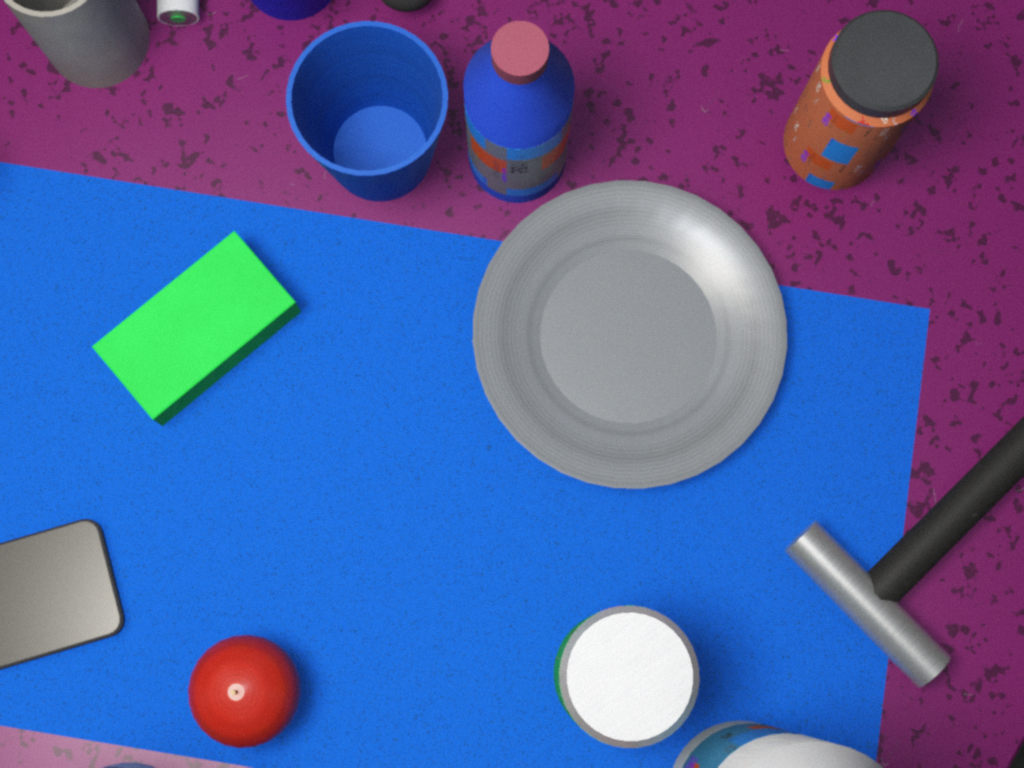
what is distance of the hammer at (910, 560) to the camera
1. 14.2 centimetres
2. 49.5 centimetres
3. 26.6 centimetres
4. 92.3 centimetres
4
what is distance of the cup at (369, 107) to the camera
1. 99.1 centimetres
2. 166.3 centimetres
1
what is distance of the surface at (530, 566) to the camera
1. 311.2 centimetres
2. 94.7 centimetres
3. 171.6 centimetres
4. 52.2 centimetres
2
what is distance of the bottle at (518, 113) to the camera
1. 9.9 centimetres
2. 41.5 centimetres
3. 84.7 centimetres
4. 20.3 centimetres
3
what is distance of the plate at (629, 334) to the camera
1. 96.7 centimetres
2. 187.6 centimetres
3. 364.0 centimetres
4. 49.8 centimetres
1
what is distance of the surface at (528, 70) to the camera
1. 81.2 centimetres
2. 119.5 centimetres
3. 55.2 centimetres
1
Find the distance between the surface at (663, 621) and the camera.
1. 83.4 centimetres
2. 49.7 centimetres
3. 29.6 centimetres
1
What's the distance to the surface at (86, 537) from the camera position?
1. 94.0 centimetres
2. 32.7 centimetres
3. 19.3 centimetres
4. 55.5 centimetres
1
